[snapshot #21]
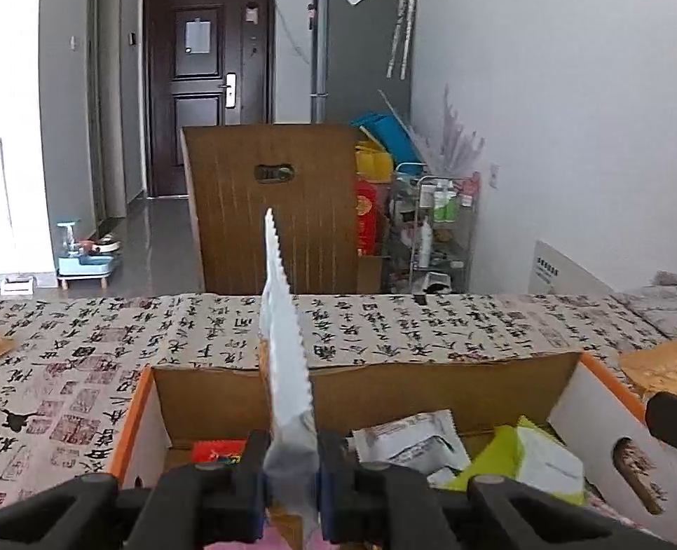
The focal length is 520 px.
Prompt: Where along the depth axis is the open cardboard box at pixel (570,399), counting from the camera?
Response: 380mm.

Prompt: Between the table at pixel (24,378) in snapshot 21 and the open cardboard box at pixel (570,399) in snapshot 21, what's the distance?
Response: ~481mm

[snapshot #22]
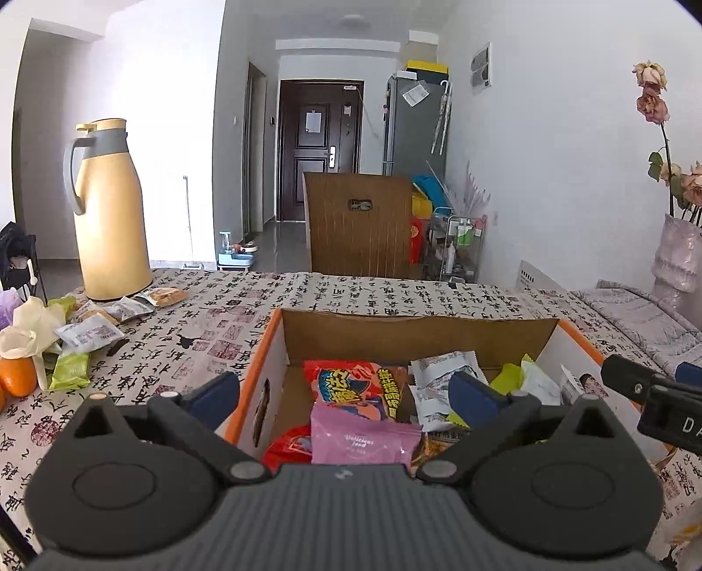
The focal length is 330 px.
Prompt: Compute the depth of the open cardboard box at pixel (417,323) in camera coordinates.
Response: It's roughly 332mm from the lens.

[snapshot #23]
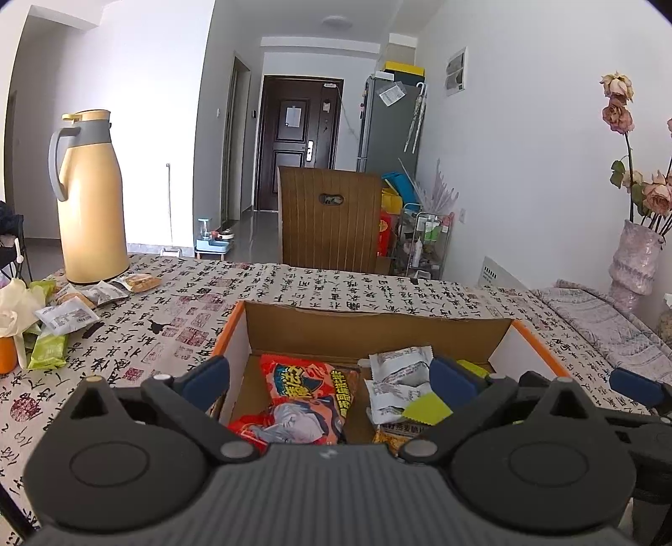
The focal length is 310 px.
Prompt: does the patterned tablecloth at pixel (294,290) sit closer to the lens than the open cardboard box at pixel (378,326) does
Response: no

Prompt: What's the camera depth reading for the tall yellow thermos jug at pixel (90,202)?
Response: I'd say 412mm.

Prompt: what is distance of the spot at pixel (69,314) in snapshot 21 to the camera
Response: Around 563mm.

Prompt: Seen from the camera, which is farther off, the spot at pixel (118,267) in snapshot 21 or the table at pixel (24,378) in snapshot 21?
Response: I think the spot at pixel (118,267) in snapshot 21.

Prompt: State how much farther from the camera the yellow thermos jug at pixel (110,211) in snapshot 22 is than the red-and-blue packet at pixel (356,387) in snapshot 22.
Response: The gap is 142mm.

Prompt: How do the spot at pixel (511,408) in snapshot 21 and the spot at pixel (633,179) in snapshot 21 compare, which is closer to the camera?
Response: The spot at pixel (511,408) in snapshot 21 is closer.

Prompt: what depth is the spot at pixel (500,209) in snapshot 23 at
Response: I'd say 1355mm.

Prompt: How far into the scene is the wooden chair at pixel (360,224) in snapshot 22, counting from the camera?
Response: I'd say 1121mm.

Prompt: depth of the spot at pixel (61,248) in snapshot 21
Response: I'd estimate 2603mm.

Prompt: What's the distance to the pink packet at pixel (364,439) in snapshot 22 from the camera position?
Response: 188mm or so.

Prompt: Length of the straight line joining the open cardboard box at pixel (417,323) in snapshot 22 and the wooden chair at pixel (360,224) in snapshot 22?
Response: They're about 834mm apart.

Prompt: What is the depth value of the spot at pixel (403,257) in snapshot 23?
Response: It's about 2150mm away.

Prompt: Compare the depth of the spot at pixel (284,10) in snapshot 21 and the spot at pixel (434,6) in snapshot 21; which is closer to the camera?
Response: The spot at pixel (434,6) in snapshot 21 is nearer the lens.

